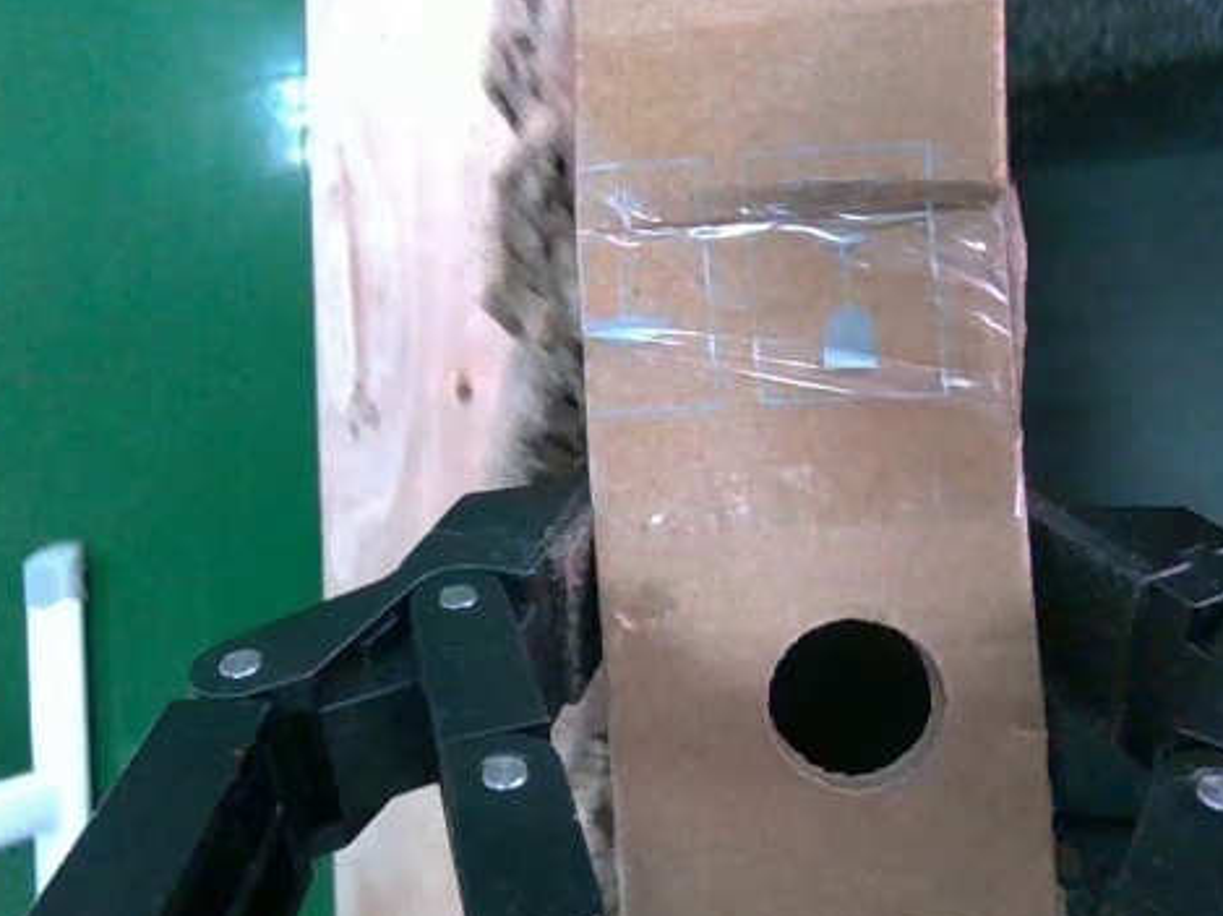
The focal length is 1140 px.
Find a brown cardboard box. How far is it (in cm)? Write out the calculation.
Location: (804, 437)
Edge pixels: (593, 464), (1018, 439)
Size in pixels = √((1018 - 593)² + (464 - 439)²) = 426 px
Real size ≈ 5.2 cm
Distance = focal length × real size / size in pixels = 1140 × 5.2 / 426 = 13.9 cm
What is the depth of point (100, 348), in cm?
45.8
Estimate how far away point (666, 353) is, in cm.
14.3
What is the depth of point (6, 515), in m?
0.47
